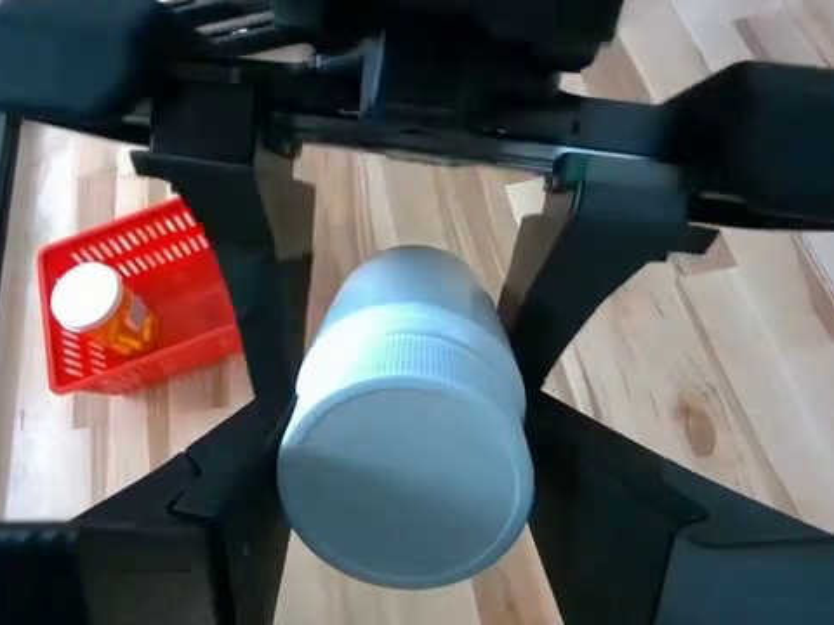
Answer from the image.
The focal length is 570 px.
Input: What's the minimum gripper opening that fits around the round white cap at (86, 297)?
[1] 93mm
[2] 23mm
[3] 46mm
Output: 3
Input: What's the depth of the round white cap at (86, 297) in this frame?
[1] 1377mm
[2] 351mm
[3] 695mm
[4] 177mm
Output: 2
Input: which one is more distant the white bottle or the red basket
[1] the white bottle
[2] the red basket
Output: 2
